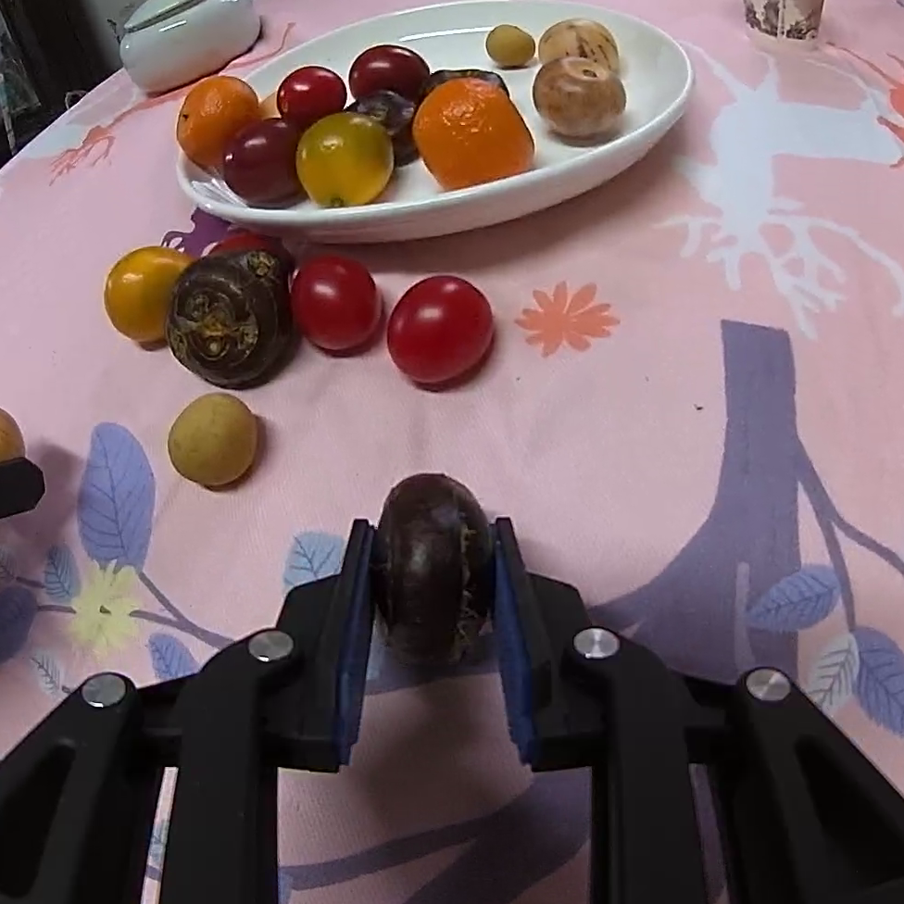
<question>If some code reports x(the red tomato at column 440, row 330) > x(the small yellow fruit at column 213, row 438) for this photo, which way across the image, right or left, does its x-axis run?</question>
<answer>right</answer>
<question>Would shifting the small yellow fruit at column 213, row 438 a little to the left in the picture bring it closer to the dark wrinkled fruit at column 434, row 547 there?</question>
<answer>no</answer>
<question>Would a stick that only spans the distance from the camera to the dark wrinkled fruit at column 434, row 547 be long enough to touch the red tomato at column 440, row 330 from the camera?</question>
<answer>no</answer>
